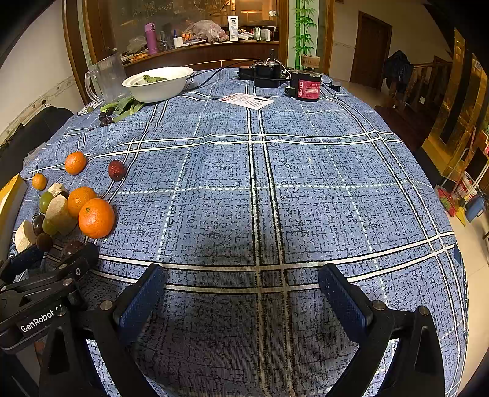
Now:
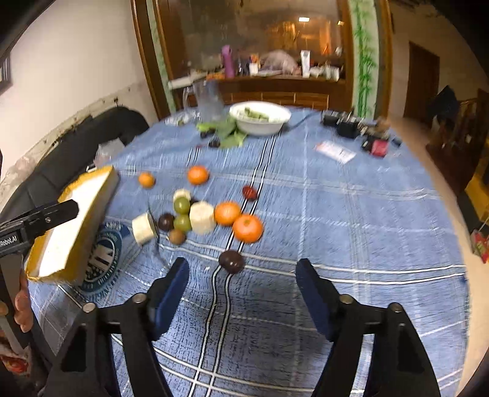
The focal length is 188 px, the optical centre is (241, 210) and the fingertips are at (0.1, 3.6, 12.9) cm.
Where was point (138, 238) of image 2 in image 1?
[19, 251]
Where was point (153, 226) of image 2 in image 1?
[32, 233]
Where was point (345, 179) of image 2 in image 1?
[253, 128]
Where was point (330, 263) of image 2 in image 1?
[208, 260]
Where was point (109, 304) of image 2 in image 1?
out of view
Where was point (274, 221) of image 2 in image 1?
[135, 202]
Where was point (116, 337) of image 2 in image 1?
out of view
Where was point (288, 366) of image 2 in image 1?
out of view
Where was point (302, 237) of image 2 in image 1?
[167, 220]
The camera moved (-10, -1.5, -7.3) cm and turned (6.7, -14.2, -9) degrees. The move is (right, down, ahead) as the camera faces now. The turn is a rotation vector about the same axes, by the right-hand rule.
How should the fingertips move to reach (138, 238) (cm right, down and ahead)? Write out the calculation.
Same point in image 1: (19, 251)
Lens distortion: too large to triangulate
Estimated depth ≈ 22.7 cm
Right of the camera ≈ -14.0 cm
Down from the camera ≈ 3.8 cm
Offset = (right, down, depth) - fingertips = (-14.0, 3.8, 22.7) - (0.1, 3.6, 12.9) = (-14.1, 0.2, 9.8) cm
Between the fingers? no
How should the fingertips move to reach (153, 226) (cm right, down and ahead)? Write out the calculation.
Same point in image 1: (32, 233)
Lens distortion: too large to triangulate
Estimated depth ≈ 25.3 cm
Right of the camera ≈ -12.9 cm
Down from the camera ≈ 2.3 cm
Offset = (right, down, depth) - fingertips = (-12.9, 2.3, 25.3) - (0.1, 3.6, 12.9) = (-13.0, -1.3, 12.4) cm
Between the fingers? no
